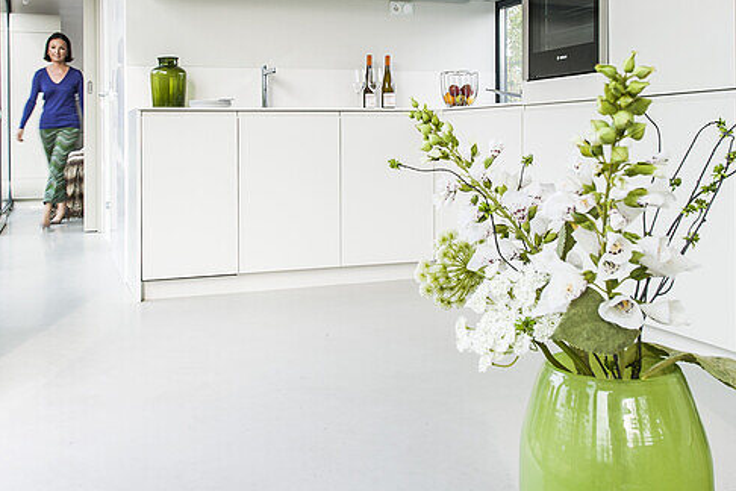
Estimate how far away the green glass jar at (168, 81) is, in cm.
428.1
